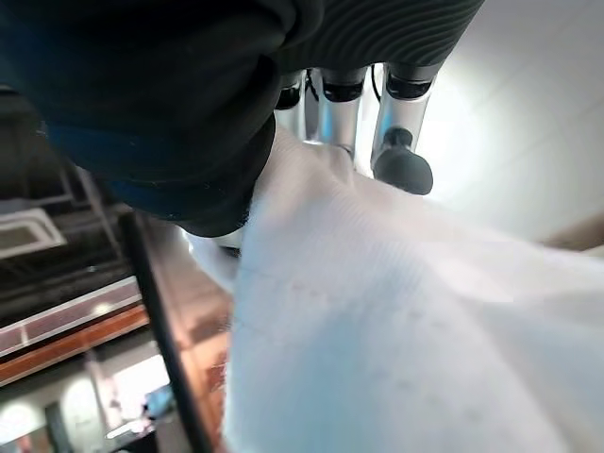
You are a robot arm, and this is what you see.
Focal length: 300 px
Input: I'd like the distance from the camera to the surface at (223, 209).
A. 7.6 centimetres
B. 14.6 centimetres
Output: A
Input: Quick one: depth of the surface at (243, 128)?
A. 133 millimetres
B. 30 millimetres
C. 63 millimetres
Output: C
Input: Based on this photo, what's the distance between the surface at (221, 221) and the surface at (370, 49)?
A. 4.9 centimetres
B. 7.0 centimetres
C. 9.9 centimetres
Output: B
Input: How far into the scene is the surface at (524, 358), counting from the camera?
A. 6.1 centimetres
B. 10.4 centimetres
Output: A
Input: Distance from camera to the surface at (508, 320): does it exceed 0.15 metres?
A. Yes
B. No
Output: B
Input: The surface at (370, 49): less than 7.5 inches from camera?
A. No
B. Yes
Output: B
